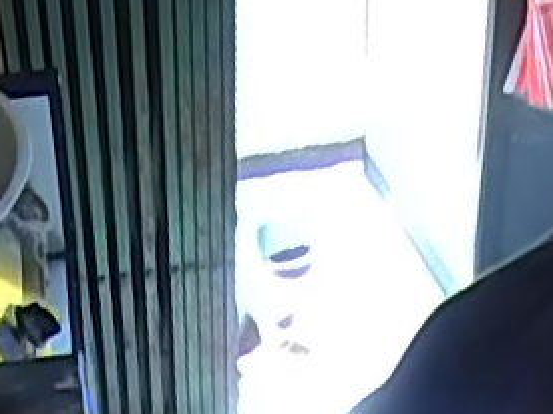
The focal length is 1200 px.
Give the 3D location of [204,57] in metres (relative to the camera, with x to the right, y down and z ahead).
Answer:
(-0.081, -0.165, 1.330)

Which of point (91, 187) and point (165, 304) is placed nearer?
point (91, 187)

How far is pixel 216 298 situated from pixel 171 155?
25.1cm

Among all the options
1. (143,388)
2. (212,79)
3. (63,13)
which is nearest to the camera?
(63,13)

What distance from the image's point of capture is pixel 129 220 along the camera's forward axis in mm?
1365

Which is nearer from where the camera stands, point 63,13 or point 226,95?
point 63,13

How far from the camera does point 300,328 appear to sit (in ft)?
7.45

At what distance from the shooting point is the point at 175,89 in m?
1.32

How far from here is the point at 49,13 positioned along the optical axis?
3.903ft

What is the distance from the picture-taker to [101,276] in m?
1.39

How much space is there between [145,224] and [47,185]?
12.36 inches

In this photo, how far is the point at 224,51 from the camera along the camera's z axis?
4.464 feet

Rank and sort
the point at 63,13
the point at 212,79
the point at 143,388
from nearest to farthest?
the point at 63,13 < the point at 212,79 < the point at 143,388

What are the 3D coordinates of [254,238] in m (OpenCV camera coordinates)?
(-0.043, 0.059, 2.291)

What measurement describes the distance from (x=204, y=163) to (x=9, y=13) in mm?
335

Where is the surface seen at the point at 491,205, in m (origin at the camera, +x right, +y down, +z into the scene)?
(0.323, -0.001, 1.870)

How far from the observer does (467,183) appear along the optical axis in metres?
2.72

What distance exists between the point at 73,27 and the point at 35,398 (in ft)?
1.73

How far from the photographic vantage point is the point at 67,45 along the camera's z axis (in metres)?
1.18

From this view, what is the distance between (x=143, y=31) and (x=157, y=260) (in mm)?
311

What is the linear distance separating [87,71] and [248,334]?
1.04m

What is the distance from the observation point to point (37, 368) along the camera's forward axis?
2.501ft
